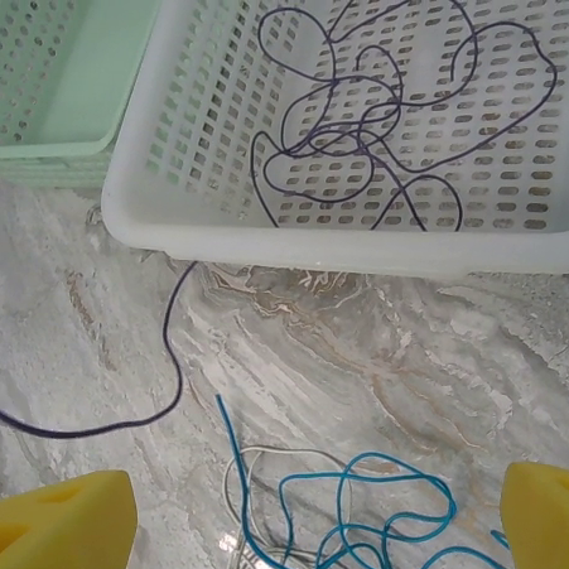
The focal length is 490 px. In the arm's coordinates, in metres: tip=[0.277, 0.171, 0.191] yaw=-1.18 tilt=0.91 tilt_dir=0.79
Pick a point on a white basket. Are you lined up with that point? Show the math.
White basket: pixel (567, 194)
Going straight down, the gripper lands at: (477, 490)
Gap right in the picture: about 0.066 m
Gap up in the picture: about 0.142 m
Picture right, in the arm's axes = (cos(yaw), sin(yaw)) = (cos(-1.18), sin(-1.18)) = (0.381, -0.925)
Picture up, in the arm's axes = (-sin(yaw), cos(yaw)) = (0.925, 0.381)
Move = gap right * picture right + gap up * picture up = 0.066 * (0.381, -0.925) + 0.142 * (0.925, 0.381) = (0.156, -0.007) m
Goal = tip + move = (0.277, 0.171) + (0.156, -0.007) = (0.433, 0.164) m
Distance to move = sqrt(0.156^2 + (-0.007)^2) = 0.156 m
Lined up (within 0.02 m)? 0.156 >= 0.02, so no
